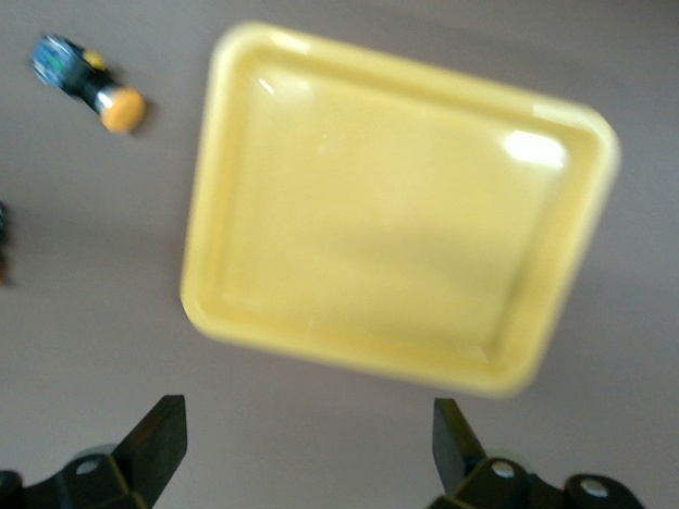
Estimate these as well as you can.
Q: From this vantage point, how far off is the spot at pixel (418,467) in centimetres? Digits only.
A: 45.7
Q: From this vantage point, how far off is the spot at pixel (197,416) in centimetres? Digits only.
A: 43.9
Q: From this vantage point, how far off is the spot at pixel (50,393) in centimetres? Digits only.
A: 43.1
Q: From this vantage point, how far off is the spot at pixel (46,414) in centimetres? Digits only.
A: 43.8
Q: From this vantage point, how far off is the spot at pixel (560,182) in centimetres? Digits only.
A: 37.6
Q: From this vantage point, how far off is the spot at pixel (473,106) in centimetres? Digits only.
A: 34.8
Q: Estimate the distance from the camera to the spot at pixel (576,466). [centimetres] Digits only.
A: 45.8
